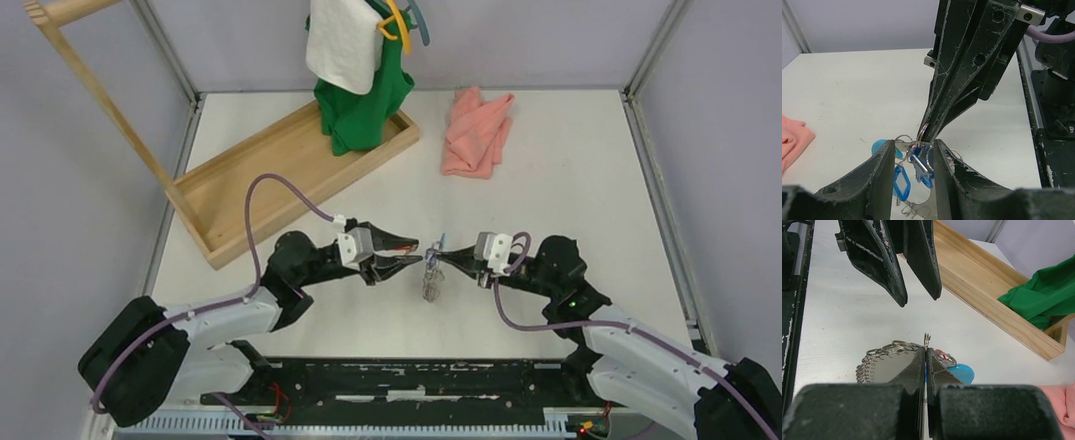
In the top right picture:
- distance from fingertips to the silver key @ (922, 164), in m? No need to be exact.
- About 0.04 metres
